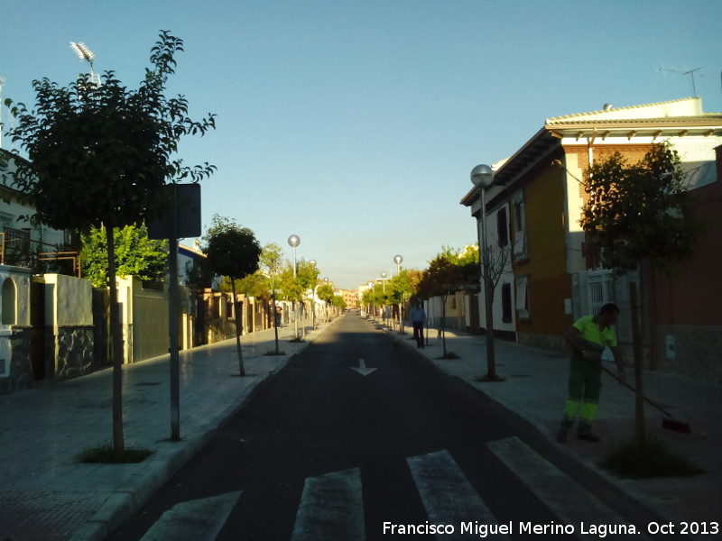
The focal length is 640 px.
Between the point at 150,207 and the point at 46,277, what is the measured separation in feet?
30.2

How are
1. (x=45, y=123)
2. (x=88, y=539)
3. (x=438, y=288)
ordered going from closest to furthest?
(x=88, y=539) → (x=45, y=123) → (x=438, y=288)

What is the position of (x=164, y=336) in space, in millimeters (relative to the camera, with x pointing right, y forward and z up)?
(-7198, 23484, -2432)

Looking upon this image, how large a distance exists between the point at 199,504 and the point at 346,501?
1.27 meters

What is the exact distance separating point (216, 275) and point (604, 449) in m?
12.8

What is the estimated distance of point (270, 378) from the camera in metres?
15.5

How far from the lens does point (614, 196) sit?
271 inches

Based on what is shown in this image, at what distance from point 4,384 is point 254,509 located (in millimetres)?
8972

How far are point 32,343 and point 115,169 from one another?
924cm

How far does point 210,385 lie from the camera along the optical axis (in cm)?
1355

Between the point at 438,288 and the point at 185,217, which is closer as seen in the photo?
the point at 185,217

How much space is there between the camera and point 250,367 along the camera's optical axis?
1747 centimetres

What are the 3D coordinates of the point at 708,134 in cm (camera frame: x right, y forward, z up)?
(1055, 1942, 412)

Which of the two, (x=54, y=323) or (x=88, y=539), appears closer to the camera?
(x=88, y=539)

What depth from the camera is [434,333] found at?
38031 millimetres

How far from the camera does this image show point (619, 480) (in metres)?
5.77

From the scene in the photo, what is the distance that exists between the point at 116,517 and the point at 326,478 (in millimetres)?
2031

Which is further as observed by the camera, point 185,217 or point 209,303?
point 209,303

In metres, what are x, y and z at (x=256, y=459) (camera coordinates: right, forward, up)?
(-1.17, 7.20, -2.12)

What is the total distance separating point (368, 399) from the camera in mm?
11805

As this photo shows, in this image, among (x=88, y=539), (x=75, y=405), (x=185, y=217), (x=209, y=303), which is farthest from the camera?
(x=209, y=303)

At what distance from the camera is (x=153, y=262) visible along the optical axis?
2183 centimetres

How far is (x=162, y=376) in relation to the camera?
618 inches
